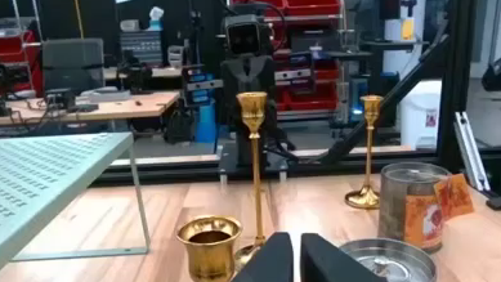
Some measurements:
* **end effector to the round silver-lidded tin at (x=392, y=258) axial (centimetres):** 17.8
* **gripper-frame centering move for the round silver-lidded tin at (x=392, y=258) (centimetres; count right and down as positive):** (+8.8, +10.4)
